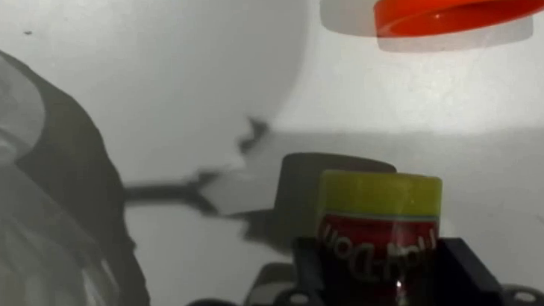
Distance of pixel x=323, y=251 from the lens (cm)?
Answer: 15.6 cm
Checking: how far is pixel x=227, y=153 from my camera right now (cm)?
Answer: 19.2 cm
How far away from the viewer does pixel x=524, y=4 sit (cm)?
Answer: 16.3 cm
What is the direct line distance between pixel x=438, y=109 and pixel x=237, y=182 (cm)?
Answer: 7.6 cm
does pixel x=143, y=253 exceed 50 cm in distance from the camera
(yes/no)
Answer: no
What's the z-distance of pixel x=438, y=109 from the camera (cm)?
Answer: 19.5 cm
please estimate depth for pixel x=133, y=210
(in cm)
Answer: 19.3 cm
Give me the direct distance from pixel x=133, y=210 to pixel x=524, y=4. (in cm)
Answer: 14.2 cm
